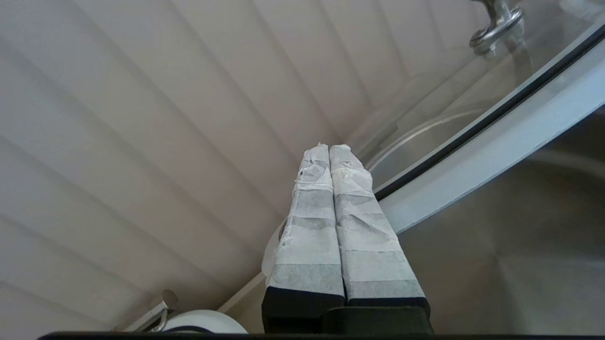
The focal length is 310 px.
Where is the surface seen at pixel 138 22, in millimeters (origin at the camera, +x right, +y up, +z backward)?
(-161, 148, -298)

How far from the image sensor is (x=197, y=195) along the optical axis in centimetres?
41.4

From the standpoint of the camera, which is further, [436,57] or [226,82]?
[436,57]

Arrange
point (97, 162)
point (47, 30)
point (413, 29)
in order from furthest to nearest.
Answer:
point (413, 29) > point (97, 162) > point (47, 30)

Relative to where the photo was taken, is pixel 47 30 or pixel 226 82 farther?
pixel 226 82

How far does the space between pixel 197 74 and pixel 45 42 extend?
0.133 m

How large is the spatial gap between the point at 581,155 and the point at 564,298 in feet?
0.492

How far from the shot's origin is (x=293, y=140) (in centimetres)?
43.6

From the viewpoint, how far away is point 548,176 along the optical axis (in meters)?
0.352

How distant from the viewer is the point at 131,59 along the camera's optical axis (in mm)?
309

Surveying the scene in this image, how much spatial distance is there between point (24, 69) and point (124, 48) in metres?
0.086

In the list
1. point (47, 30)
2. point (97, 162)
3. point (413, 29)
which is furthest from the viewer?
point (413, 29)

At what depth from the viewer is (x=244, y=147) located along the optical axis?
0.409 meters

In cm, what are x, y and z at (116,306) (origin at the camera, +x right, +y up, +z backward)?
(-27.0, -19.3, -44.2)

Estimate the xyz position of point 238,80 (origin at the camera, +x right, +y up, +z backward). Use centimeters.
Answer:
(-7.7, 11.0, -36.4)

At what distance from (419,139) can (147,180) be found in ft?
1.110

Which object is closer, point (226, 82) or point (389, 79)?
point (226, 82)

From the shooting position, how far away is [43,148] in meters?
0.312

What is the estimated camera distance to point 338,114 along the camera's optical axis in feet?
1.458

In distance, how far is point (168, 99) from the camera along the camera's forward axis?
34.2cm

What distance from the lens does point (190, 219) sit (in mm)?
426

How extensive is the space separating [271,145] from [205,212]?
0.432 feet

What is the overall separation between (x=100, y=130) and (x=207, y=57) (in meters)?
0.138
